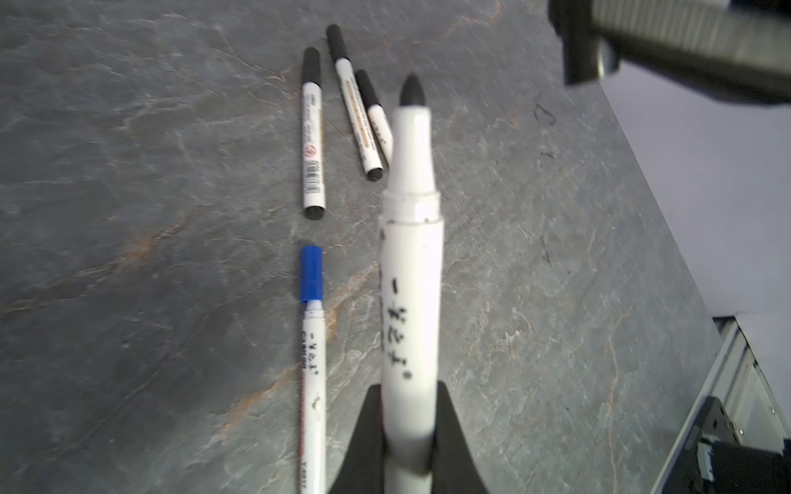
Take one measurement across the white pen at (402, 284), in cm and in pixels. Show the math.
Actual size ≈ 1.3 cm
Edge pixels: (380, 284), (441, 284)
Size in the image = 441 - 380 = 61 px
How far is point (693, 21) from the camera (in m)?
0.066
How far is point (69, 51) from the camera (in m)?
0.164
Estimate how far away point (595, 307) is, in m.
0.326
